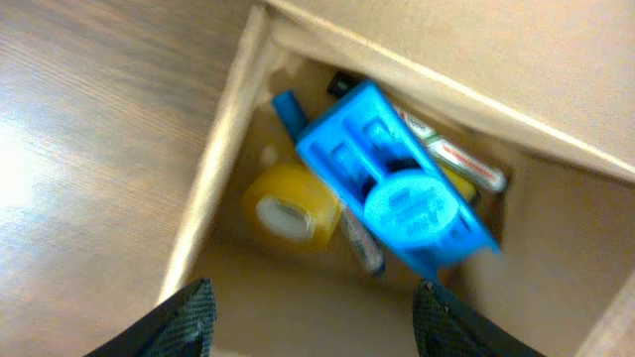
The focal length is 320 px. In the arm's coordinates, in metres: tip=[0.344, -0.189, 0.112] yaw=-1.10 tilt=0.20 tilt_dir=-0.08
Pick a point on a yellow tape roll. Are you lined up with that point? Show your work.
Yellow tape roll: at (292, 207)
Going straight down, the gripper lands at: (300, 195)
Gap right in the image ≈ -0.004 m
Gap up in the image ≈ -0.009 m
Image right, in the arm's axes = (cos(yaw), sin(yaw)) = (cos(-1.10), sin(-1.10)) = (0.454, -0.891)
Image up, in the arm's axes = (-sin(yaw), cos(yaw)) = (0.891, 0.454)
Move = gap right × image right + gap up × image up = -0.004 × (0.454, -0.891) + (-0.009) × (0.891, 0.454) = (-0.010, -0.001) m
Goal = tip + move = (0.344, -0.189) + (-0.010, -0.001) = (0.334, -0.190) m
Distance to move = √((-0.010)² + (-0.001)²) = 0.010 m
Lined up (within 0.02 m)? 0.010 < 0.02, so yes
